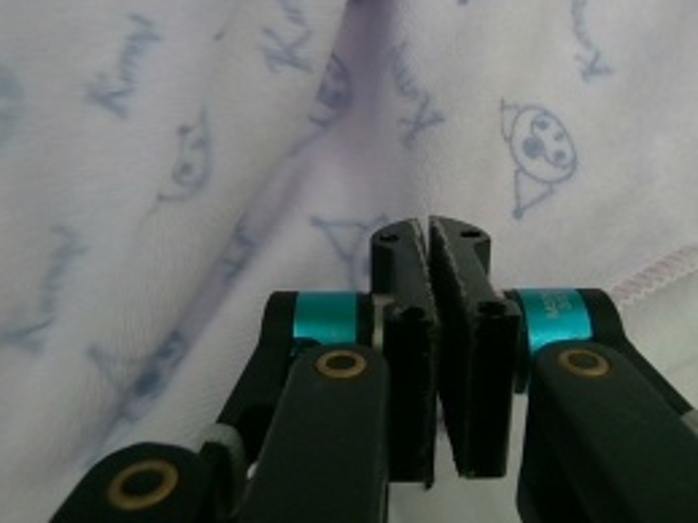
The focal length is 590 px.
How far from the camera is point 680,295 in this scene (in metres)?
0.13

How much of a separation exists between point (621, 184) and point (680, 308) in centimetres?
3.2

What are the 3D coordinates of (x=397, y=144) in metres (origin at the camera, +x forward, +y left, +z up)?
(0.138, -0.012, 0.028)

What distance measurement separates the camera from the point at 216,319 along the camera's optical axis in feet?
0.37

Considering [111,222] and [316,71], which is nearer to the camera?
[111,222]

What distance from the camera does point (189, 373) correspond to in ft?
0.34

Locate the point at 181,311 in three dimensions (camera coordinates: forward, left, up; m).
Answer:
(0.112, 0.032, -0.009)

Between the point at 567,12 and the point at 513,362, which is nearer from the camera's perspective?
the point at 513,362

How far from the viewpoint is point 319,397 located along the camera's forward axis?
6.7cm

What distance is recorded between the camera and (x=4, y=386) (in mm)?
103

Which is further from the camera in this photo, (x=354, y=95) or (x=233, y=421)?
(x=354, y=95)

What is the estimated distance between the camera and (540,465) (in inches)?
2.86

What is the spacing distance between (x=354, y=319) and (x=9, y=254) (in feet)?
0.24

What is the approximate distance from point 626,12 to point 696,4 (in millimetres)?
20

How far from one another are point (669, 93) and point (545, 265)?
0.06 meters

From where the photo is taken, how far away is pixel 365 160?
0.437ft

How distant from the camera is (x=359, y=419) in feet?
0.21

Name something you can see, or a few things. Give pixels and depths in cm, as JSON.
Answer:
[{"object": "cloth", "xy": [200, 128], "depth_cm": 13.4}]
